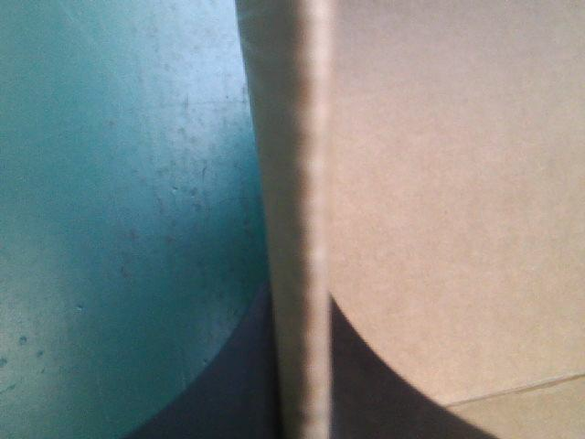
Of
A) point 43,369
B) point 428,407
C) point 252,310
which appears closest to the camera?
point 428,407

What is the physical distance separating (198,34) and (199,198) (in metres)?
0.091

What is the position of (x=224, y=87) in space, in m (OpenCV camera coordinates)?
(-0.036, -0.061, 0.253)

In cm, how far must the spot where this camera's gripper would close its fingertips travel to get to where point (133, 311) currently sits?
15.0

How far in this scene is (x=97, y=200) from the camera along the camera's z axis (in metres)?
0.240

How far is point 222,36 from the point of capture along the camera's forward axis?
0.832 ft

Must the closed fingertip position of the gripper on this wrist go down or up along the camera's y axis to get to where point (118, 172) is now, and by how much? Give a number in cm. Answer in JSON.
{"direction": "up", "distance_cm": 4.5}

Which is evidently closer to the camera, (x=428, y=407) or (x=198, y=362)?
(x=428, y=407)

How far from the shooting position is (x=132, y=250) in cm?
24.2

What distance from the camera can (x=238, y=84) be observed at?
0.835 ft

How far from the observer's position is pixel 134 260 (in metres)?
0.242

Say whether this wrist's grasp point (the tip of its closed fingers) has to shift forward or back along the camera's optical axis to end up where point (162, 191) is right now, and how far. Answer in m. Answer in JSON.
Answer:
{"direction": "forward", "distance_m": 0.125}

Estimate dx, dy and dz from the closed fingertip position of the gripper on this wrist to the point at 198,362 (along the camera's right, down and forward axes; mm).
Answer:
(-50, 58, 126)

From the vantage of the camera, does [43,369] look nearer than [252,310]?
No

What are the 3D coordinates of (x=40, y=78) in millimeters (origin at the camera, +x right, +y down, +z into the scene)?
(-129, -62, 237)

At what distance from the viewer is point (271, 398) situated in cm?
6.9

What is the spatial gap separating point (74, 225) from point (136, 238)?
32 millimetres

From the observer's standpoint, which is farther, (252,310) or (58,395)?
(58,395)

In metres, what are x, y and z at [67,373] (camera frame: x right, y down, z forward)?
(-0.114, 0.091, 0.234)

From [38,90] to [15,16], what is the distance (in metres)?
0.040

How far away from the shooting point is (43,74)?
0.237m

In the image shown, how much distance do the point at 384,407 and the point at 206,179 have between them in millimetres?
198

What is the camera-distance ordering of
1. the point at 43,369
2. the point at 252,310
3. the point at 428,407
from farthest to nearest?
the point at 43,369 → the point at 252,310 → the point at 428,407

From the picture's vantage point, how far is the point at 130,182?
0.796 feet

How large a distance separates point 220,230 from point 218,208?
12mm

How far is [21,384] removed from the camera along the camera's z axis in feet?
0.756

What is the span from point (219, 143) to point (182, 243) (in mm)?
59
